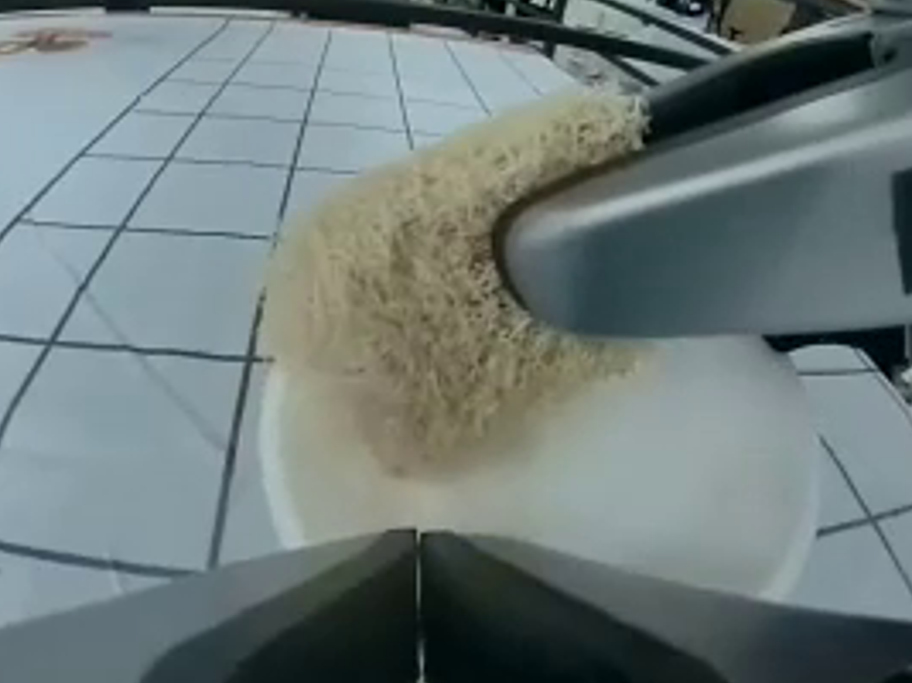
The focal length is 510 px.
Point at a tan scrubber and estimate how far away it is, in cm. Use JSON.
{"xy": [394, 319], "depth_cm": 9.6}
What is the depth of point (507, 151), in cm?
9.0
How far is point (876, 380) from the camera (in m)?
0.19
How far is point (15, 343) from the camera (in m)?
0.14
